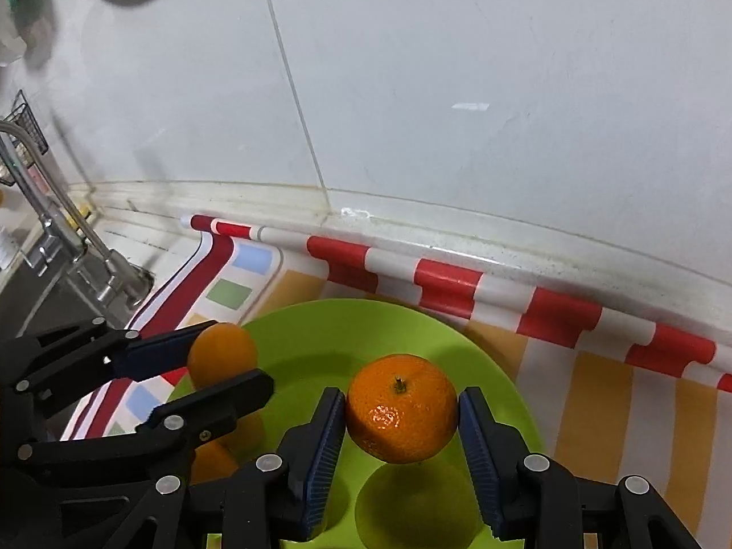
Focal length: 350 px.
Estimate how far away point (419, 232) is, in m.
0.202
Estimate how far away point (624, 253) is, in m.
0.154
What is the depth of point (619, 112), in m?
0.104
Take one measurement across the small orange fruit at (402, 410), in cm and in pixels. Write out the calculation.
True span ≈ 3.7 cm
Edges: (402, 353), (402, 463)
Span in the image = 463 - 353 = 110 px
